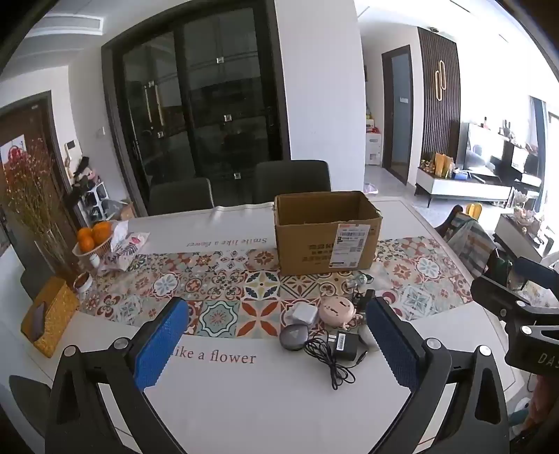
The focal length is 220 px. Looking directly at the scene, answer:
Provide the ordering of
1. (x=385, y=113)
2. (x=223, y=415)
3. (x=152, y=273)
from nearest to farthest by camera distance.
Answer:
1. (x=223, y=415)
2. (x=152, y=273)
3. (x=385, y=113)

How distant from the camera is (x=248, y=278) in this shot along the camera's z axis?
0.518 meters

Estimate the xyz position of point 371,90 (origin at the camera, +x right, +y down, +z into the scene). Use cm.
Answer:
(171.1, -265.0, 294.0)

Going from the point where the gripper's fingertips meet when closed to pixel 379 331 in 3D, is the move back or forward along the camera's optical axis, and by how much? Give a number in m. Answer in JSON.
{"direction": "back", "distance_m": 0.042}

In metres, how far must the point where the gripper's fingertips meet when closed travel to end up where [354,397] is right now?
0.289

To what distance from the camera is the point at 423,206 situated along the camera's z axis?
2.121 meters

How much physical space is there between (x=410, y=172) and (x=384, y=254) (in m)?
2.572

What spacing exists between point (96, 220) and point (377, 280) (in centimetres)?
233.7

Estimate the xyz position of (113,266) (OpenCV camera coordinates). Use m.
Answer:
(-0.532, 0.093, 0.544)

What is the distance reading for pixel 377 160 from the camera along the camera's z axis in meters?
3.352

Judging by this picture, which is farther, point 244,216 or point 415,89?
point 415,89

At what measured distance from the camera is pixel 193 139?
59.45 inches

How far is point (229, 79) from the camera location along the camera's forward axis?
49.12 inches

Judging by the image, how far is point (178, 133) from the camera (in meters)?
1.503

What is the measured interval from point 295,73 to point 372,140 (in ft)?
8.458

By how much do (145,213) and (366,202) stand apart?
2064 millimetres

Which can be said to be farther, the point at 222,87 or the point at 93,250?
the point at 222,87

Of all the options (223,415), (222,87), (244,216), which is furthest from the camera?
(222,87)

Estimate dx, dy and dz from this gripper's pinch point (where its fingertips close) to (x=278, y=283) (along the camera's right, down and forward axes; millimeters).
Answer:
(3, 73, 364)

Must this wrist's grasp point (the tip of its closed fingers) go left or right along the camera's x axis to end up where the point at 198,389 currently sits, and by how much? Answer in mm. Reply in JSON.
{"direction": "left", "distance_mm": 138}

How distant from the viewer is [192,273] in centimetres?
54.9

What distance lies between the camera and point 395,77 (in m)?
2.334

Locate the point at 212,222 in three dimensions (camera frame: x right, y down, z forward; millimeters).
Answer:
(-237, -55, 763)

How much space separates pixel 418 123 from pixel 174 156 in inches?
108.11

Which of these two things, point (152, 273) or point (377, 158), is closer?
point (152, 273)

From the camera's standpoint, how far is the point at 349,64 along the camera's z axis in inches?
42.32

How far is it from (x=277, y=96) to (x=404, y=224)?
1.181 metres
